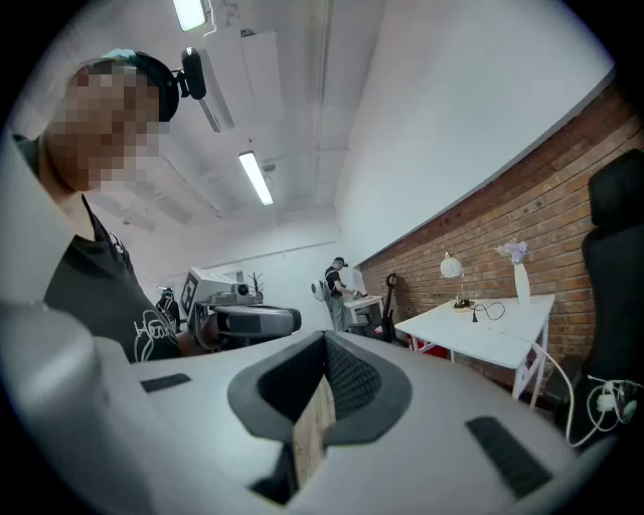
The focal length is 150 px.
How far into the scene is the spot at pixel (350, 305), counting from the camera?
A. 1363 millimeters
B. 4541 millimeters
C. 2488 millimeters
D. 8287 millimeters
C
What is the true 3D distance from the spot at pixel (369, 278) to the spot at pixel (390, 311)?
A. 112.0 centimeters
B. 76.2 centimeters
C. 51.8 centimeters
A
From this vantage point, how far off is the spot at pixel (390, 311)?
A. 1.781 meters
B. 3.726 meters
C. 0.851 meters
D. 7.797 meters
A
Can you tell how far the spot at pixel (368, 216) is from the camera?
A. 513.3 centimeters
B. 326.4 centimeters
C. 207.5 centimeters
C
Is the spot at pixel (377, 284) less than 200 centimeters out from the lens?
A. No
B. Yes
A
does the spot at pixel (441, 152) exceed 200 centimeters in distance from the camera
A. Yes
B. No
B
